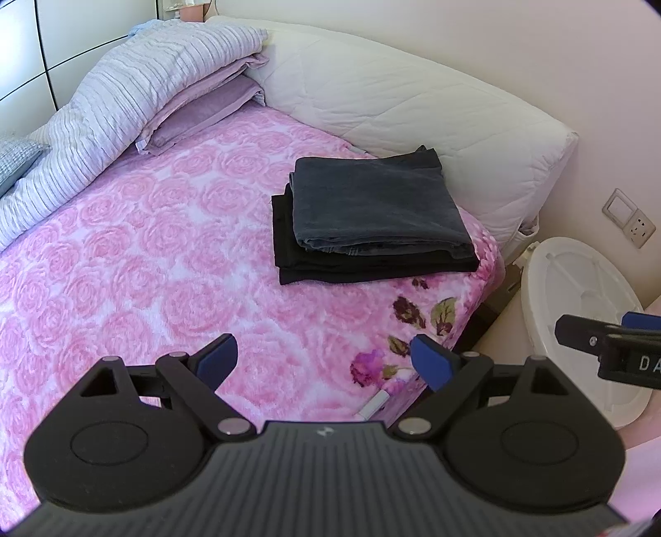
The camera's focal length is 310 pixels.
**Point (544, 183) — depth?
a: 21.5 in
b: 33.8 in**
a

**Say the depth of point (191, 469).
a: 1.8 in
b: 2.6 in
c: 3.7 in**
a

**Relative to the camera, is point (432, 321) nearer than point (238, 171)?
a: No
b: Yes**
b

